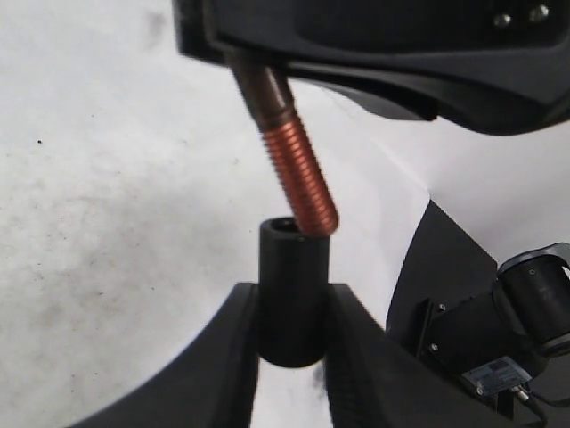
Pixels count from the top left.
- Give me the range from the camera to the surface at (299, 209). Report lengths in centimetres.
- 9.4 cm
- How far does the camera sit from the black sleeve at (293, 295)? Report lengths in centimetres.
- 10.3 cm
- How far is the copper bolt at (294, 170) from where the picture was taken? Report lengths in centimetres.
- 8.9 cm
